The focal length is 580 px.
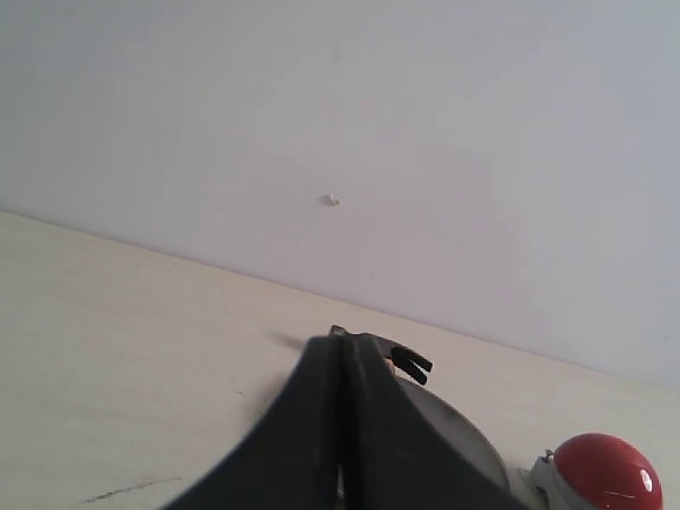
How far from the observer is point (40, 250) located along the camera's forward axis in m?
0.59

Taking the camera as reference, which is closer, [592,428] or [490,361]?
[592,428]

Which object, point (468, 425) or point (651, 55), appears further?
point (651, 55)

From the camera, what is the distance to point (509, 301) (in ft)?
2.60

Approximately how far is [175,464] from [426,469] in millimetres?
379

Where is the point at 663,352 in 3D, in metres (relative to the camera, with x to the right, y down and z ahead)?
(0.479, 0.143, 0.875)

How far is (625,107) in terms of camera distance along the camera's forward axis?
2.271 ft

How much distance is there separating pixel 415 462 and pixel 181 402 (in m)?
0.43

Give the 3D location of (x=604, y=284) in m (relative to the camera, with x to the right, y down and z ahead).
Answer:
(0.364, 0.040, 0.804)

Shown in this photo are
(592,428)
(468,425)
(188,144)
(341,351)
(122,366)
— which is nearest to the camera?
(341,351)

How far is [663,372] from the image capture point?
89.3 centimetres

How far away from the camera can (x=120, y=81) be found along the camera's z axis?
0.59 m

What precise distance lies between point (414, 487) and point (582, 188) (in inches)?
28.98

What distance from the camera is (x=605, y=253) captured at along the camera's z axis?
78.2cm

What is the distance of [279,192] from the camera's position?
67.2 centimetres

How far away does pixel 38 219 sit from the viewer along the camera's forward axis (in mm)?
645

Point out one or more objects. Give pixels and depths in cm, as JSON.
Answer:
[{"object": "red button", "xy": [605, 477], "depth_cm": 49.8}, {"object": "plate", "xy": [457, 432], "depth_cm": 56.0}]

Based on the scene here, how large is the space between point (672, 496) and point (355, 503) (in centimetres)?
68.2
